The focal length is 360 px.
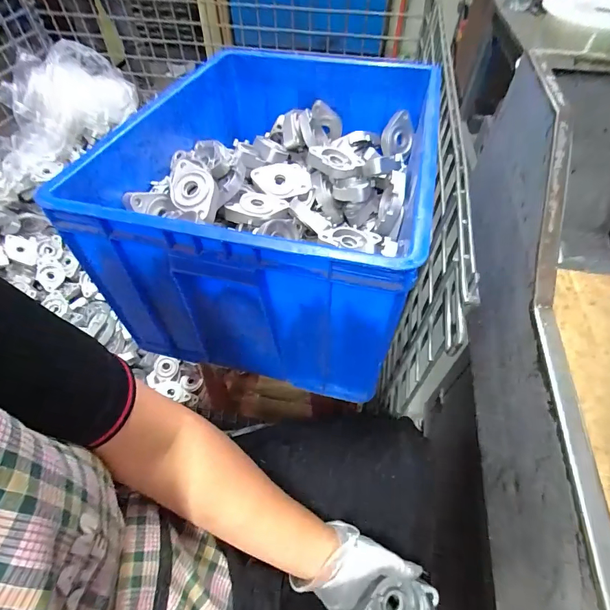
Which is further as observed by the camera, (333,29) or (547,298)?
(333,29)

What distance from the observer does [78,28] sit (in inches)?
43.17

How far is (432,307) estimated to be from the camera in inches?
15.48

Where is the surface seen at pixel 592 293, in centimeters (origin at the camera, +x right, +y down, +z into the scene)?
(28.5, -1.1, 35.8)

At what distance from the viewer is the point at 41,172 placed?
3.395ft

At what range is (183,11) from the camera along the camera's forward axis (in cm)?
102.3

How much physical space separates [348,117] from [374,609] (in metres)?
0.818

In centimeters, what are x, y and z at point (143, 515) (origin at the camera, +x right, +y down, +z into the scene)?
(-15.6, 20.4, 34.9)

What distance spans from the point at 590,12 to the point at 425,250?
4.146 feet

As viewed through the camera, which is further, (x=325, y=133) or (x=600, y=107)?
(x=325, y=133)

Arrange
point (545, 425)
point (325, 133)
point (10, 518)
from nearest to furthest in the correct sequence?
1. point (10, 518)
2. point (545, 425)
3. point (325, 133)

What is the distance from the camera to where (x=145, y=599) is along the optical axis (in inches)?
12.04

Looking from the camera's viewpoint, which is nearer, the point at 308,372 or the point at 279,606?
the point at 279,606

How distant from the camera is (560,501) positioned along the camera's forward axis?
9.75 inches

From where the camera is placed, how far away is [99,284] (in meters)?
0.483

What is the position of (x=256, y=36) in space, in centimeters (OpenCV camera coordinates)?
(-14.0, -76.7, 103.2)

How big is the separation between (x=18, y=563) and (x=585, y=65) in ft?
2.219

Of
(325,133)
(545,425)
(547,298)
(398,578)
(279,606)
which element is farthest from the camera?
(325,133)

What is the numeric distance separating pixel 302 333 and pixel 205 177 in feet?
0.852

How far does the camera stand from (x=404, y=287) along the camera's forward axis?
0.334 m

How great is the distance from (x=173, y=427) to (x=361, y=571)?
0.265 meters

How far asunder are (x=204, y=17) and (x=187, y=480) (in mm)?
1226

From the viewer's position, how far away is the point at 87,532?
22.6 centimetres
